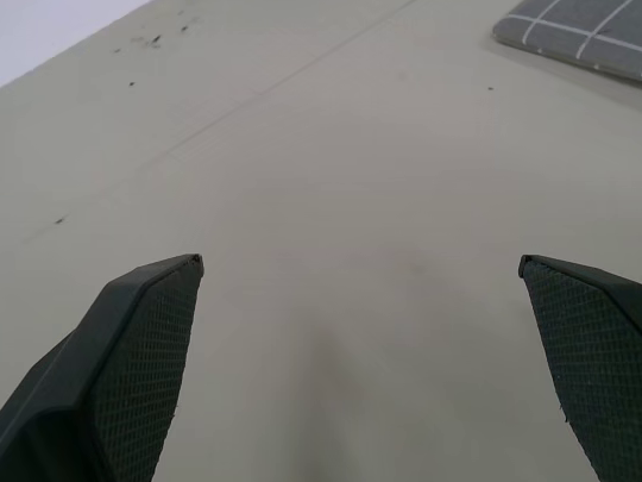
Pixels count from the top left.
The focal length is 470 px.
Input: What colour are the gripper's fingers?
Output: The gripper's fingers are black or very dark grey.
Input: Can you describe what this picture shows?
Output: A gripper's two dark, textured fingers reach over a mostly bare, pale surface with a few small dark marks and part of a checked item at the top right.
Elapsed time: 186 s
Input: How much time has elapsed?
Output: 186 seconds have elapsed.
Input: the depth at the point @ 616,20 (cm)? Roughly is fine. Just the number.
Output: 24
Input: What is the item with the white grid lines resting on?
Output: It is resting on the pale, flat surface.
